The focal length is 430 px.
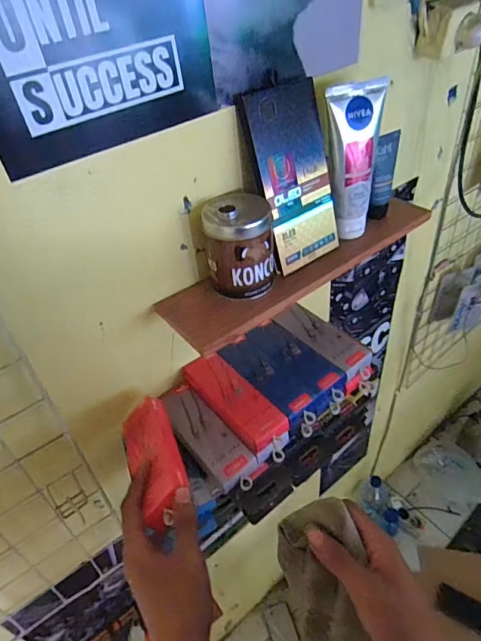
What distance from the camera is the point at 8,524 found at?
50.1 centimetres

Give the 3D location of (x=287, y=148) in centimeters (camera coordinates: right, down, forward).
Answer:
(5.2, -18.8, 46.8)

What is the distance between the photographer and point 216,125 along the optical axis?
436 mm

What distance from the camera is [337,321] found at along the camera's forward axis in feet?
2.566

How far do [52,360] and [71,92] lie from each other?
9.72 inches

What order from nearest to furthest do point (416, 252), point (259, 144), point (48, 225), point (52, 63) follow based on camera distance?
point (52, 63), point (48, 225), point (259, 144), point (416, 252)

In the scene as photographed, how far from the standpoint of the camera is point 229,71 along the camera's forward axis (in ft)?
1.354

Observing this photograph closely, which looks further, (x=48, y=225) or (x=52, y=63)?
(x=48, y=225)

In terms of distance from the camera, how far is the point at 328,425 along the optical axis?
0.577 m

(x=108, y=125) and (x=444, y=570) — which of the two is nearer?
(x=108, y=125)

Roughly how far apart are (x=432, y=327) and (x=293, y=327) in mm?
660

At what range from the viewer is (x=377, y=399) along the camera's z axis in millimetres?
1141

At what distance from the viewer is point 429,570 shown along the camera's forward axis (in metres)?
1.373

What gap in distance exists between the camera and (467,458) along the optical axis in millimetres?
1533

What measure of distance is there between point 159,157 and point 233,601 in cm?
128.1

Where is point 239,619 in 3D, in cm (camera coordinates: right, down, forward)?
(-0.4, 85.8, 123.0)

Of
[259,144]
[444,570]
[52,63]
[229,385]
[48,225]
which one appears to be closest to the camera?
[52,63]

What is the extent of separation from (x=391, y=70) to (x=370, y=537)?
0.561 m

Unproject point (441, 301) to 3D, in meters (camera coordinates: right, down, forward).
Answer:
(0.502, -0.047, 1.072)

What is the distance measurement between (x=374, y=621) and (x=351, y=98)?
0.497 meters

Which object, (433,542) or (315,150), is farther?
(433,542)

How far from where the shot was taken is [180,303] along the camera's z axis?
1.608 feet

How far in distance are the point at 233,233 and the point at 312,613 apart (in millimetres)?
356
